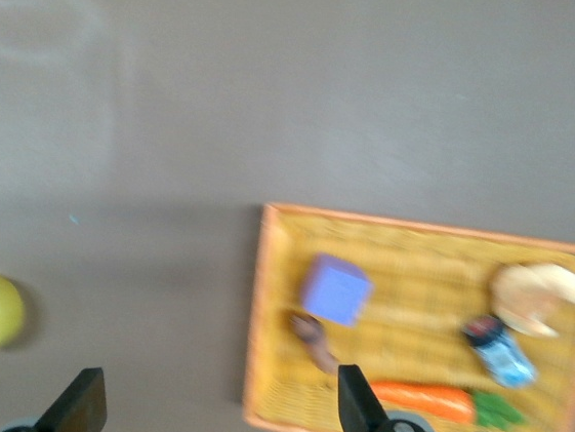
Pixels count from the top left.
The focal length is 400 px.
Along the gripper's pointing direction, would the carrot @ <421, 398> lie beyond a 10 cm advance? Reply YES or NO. YES
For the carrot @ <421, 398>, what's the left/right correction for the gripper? right by 23.6 cm
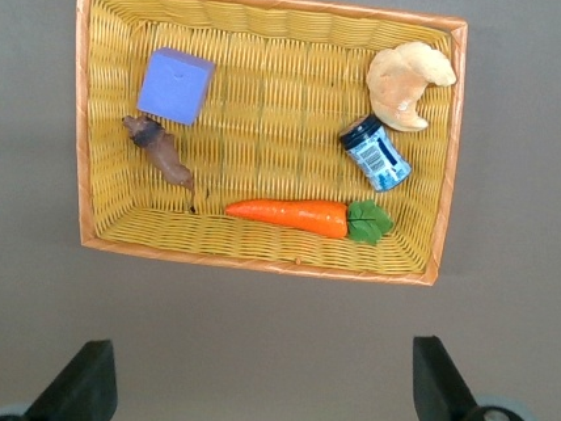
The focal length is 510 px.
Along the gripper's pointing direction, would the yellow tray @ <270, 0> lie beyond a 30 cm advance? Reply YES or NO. YES
